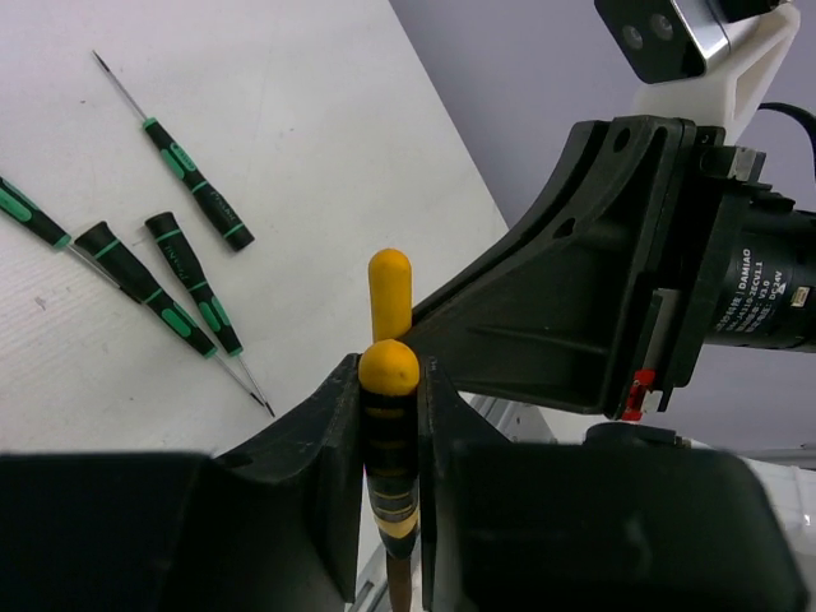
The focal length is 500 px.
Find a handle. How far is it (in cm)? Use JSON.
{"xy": [222, 216], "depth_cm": 32.4}
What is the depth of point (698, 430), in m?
0.69
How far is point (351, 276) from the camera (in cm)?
41.3
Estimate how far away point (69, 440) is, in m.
0.25
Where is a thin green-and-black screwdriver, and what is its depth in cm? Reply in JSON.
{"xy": [97, 241], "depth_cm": 26.6}
